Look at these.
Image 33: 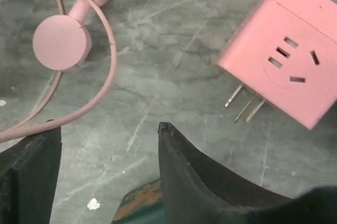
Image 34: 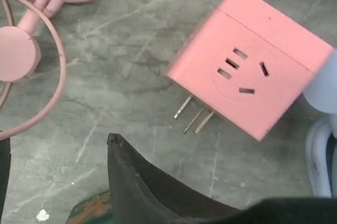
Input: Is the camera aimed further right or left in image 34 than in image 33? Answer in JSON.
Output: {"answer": "right"}
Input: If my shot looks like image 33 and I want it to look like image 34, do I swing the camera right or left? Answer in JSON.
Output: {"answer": "right"}
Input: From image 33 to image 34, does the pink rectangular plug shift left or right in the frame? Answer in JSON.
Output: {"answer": "left"}
